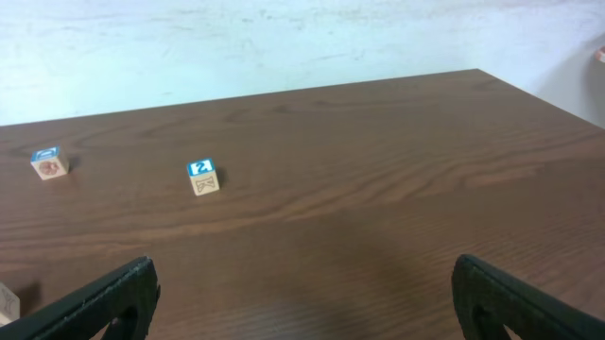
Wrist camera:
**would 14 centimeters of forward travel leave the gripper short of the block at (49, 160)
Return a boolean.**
true

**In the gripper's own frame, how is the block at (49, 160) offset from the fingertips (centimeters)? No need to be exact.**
left 33 centimeters, down 8 centimeters and forward 29 centimeters

